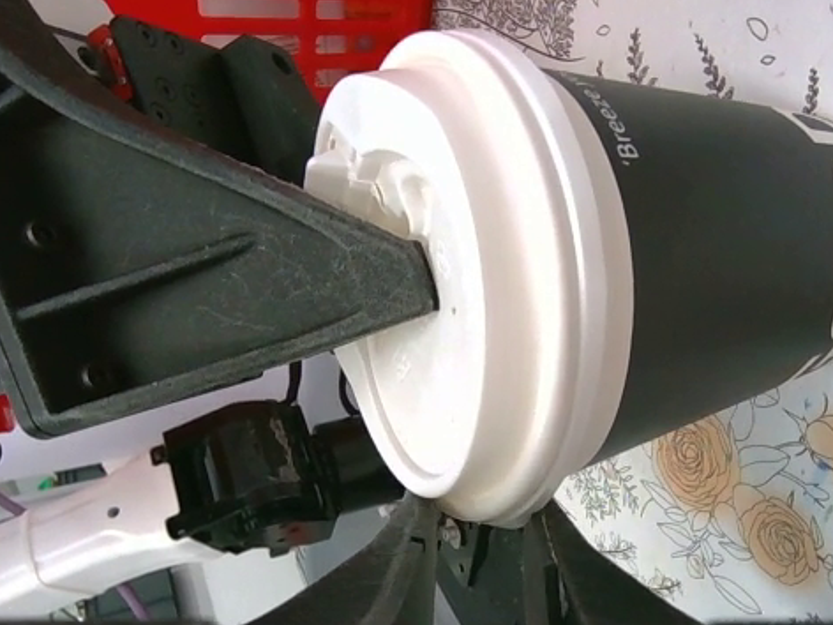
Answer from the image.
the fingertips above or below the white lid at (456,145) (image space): below
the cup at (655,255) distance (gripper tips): 0.065 metres
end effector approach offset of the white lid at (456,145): 0.012 metres
